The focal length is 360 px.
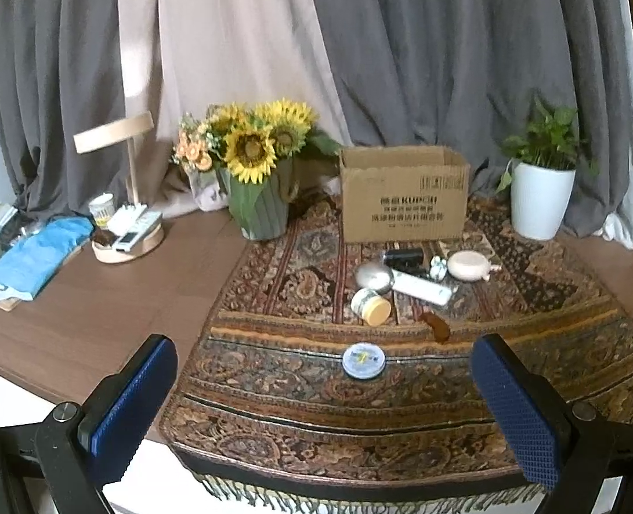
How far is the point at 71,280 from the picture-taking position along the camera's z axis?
24.23 inches

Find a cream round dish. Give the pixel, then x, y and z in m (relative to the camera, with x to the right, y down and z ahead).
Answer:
[467,266], at (0.230, 0.017, 0.509)

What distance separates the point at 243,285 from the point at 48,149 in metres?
0.746

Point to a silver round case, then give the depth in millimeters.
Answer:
(375,277), 508 millimeters

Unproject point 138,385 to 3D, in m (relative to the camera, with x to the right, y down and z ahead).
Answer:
(-0.047, 0.035, 0.083)

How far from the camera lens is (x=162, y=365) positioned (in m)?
0.097

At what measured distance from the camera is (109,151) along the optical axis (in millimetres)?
808

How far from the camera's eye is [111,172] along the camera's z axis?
84.2 centimetres

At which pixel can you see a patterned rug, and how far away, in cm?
(531, 352), 37.9 cm

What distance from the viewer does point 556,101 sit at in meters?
0.537

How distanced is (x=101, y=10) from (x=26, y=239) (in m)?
0.592

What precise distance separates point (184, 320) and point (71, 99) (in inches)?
25.45

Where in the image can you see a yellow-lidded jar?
[371, 307]

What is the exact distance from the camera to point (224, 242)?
70.8cm

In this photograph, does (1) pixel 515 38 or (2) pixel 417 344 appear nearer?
(2) pixel 417 344

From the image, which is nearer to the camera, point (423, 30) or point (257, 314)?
point (257, 314)

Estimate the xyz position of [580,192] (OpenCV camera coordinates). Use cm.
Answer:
(55.0, -12.6, 58.5)

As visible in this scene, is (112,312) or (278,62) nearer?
(112,312)

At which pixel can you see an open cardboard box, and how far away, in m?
(404, 201), 0.600 m

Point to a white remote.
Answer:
(421,289)

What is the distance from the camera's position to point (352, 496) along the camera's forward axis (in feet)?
1.036

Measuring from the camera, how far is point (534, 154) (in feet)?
1.820

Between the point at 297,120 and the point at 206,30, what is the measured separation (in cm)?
29.6
